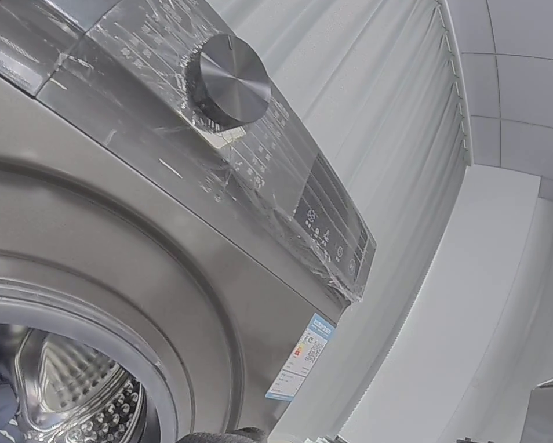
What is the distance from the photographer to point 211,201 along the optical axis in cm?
20.2

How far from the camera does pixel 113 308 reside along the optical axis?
17.7 centimetres

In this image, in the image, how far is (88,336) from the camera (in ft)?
0.515

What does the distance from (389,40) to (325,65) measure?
535 millimetres

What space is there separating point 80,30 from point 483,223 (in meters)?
2.832

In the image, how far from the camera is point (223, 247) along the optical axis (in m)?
0.216

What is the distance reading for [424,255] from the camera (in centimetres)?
216.3

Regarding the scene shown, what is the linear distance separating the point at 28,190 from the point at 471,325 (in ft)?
8.189

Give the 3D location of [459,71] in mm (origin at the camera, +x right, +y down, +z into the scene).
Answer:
(1341, -1149, 2001)

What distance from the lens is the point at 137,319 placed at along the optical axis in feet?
0.623

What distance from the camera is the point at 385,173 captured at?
148.8 cm

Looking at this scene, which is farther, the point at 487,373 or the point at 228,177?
the point at 487,373

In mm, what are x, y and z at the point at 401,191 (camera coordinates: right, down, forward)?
(693, -182, 1657)

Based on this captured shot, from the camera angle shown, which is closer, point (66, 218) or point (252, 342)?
point (66, 218)

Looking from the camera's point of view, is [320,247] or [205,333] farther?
[320,247]

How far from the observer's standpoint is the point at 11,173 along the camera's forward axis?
122 mm

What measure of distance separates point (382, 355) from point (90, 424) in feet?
6.935

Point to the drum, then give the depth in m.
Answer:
(69, 391), 0.396 m
